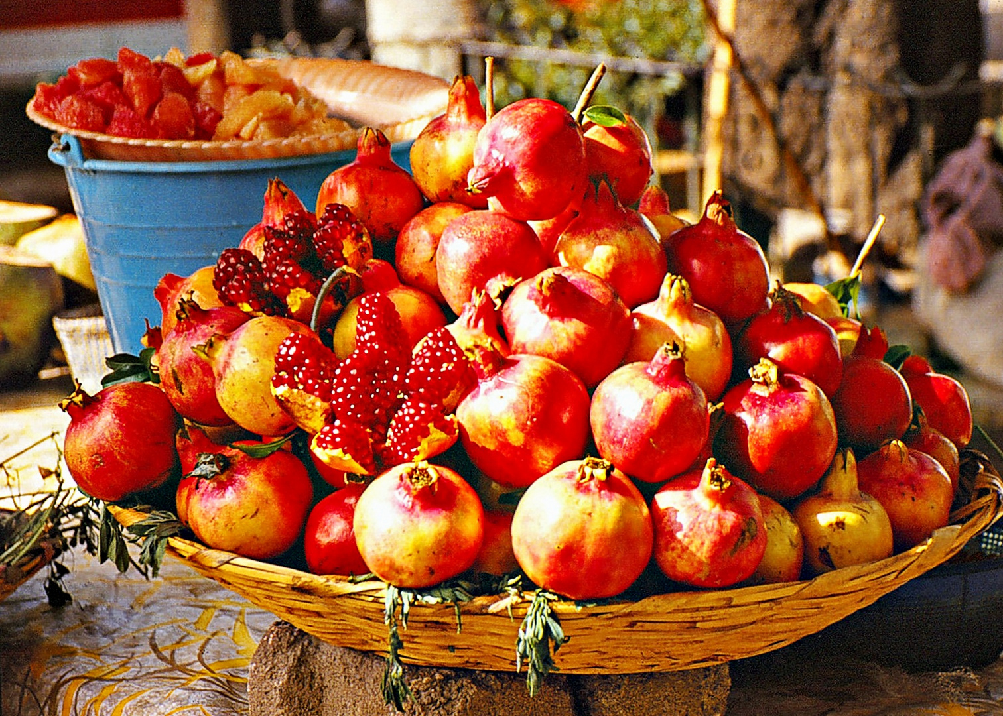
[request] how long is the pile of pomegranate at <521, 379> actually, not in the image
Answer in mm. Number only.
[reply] 527
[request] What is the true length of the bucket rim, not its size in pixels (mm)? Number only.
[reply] 315
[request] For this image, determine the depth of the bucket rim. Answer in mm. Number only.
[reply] 1356
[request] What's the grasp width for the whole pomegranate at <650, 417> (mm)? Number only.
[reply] 76
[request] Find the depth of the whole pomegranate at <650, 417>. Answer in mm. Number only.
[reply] 825
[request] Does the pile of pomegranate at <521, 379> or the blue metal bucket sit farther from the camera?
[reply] blue metal bucket
